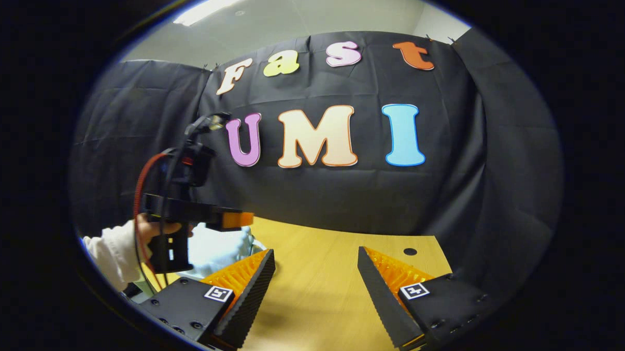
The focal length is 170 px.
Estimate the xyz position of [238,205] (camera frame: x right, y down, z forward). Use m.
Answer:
(-0.442, 0.196, 0.896)

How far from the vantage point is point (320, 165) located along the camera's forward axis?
71.3cm

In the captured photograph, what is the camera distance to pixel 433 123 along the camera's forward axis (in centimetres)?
55.0

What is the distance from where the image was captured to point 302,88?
2.512ft

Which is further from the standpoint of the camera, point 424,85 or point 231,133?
point 231,133

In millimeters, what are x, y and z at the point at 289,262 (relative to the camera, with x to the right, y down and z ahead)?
(-81, 333, 484)

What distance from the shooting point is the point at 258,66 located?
86.2cm

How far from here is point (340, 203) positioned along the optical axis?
2.284ft

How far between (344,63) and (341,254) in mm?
1045

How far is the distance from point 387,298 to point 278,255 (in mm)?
556

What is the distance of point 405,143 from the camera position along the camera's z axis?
0.597 meters

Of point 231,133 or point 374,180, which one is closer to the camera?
point 374,180

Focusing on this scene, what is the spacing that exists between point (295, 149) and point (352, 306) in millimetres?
709

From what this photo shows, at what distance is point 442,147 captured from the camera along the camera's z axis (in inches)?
21.15

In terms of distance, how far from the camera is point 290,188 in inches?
30.23

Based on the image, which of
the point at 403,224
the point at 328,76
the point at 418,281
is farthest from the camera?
the point at 328,76

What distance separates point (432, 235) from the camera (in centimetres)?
54.1

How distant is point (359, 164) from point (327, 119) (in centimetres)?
27.9

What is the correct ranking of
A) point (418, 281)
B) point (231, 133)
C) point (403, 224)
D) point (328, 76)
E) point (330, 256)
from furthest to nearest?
1. point (231, 133)
2. point (328, 76)
3. point (403, 224)
4. point (330, 256)
5. point (418, 281)

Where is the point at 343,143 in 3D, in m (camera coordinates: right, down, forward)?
(0.131, -0.155, 0.685)

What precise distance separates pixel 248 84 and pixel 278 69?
221mm

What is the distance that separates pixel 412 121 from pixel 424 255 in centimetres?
61.5

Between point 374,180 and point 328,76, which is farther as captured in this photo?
point 328,76
